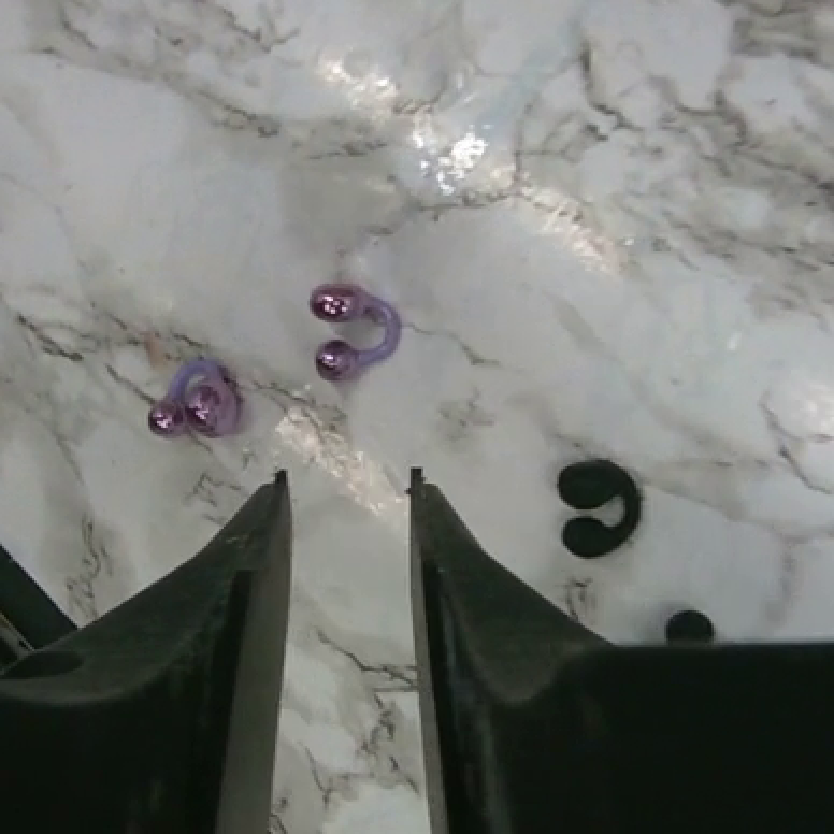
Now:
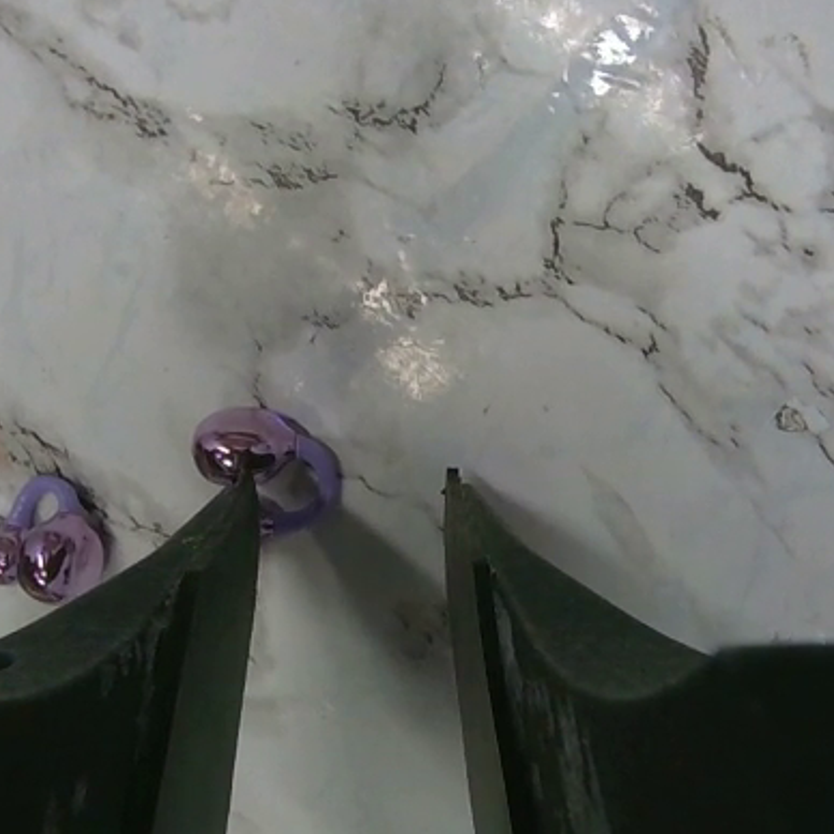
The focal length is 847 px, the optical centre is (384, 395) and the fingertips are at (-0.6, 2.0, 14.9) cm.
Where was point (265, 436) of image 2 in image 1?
[351, 297]
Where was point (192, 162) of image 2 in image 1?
[294, 147]
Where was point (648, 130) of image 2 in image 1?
[563, 97]
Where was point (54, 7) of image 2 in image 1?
[204, 68]
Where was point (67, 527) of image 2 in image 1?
[215, 385]
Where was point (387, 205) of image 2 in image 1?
[418, 157]
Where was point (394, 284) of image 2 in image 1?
[425, 202]
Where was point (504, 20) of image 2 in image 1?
[478, 49]
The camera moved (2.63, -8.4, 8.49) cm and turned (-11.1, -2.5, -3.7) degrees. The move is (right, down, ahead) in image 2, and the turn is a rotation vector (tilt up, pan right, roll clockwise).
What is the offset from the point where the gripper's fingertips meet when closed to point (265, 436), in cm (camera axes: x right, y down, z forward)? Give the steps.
Same point in image 1: (351, 297)
Lens distortion: small
Corrected for the turn = (351, 297) rotated by (11.1, 2.5, 3.7) degrees = (400, 124)
Disparity in y = 124 − 436 = -312 px
Pixels from centre = 124 − 395 = -271 px
Depth = (focal length × move down − pixels from centre × move ahead) / disparity = (847 × (-8.4) − (-271) × 8.49) / (-312) = (-7114.8 − (-2300.79)) / (-312) = -4814.01 / (-312) = 15.4 cm
Right of the camera = (x − centre x) × depth / focal length = (265 − 384) × 15.4 / 847 = -2.2 cm
Down from the camera = (y − centre y) × depth / focal length = (436 − 395) × 15.4 / 847 = 0.7 cm
Offset = (right, down, depth) − fingertips = (-2.2, 0.7, 15.4) − (-0.6, 2.0, 14.9) = (-1.6, -1.3, 0.5) cm
Between the fingers? maybe
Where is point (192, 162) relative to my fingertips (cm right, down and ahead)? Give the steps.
Same point in image 1: (294, 147)
Lens distortion: small
Corrected for the turn = (294, 147) rotated by (11.1, 2.5, 3.7) degrees = (349, -48)
Disparity in y = -48 − 162 = -210 px
Pixels from centre = -48 − 395 = -443 px
Depth = (focal length × move down − pixels from centre × move ahead) / disparity = (847 × (-8.4) − (-443) × 8.49) / (-210) = (-7114.8 − (-3761.07)) / (-210) = -3353.73 / (-210) = 16.0 cm
Right of the camera = (x − centre x) × depth / focal length = (192 − 384) × 16.0 / 847 = -3.6 cm
Down from the camera = (y − centre y) × depth / focal length = (162 − 395) × 16.0 / 847 = -4.4 cm
Offset = (right, down, depth) − fingertips = (-3.6, -4.4, 16.0) − (-0.6, 2.0, 14.9) = (-3.0, -6.4, 1.1) cm
Between the fingers? no
